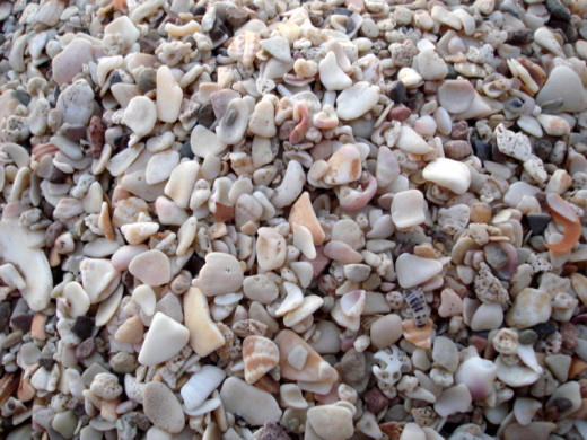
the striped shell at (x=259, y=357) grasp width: 1.0cm
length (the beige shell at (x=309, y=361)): 2.0cm
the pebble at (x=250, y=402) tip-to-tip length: 1.8cm
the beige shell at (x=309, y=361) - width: 1.1cm
